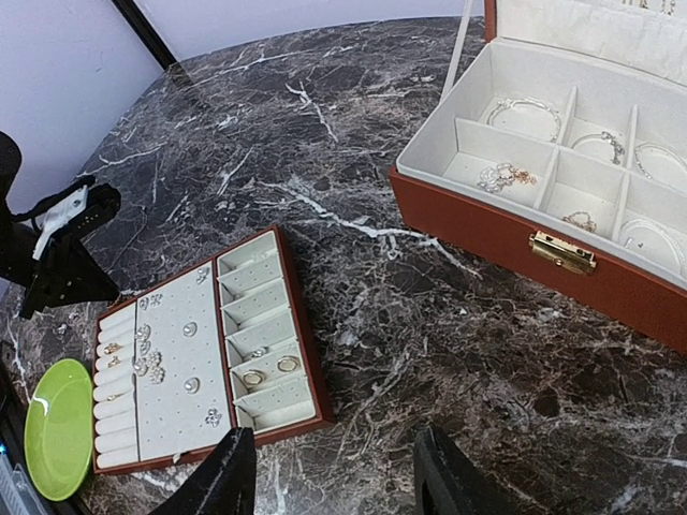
Operator: Would it be correct to say the gold clasp sits farther from the lens than the mixed jewelry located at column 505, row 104?
a: yes
b: no
Robot: b: no
Operator: After rotating the image 180 degrees, would the gold clasp be shown higher than the mixed jewelry?
a: no
b: yes
Robot: b: yes
Operator: If you covered the right half of this photo with your hand, would most of the mixed jewelry still be visible?
a: yes
b: no
Robot: b: no
Operator: Using a camera frame where z increases straight out from the lens, is the z value of the mixed jewelry larger than that of the gold clasp?
a: yes
b: no
Robot: a: yes
Operator: Viewed upside down, would the mixed jewelry look lower in the photo than the gold clasp?
a: no
b: yes
Robot: b: yes
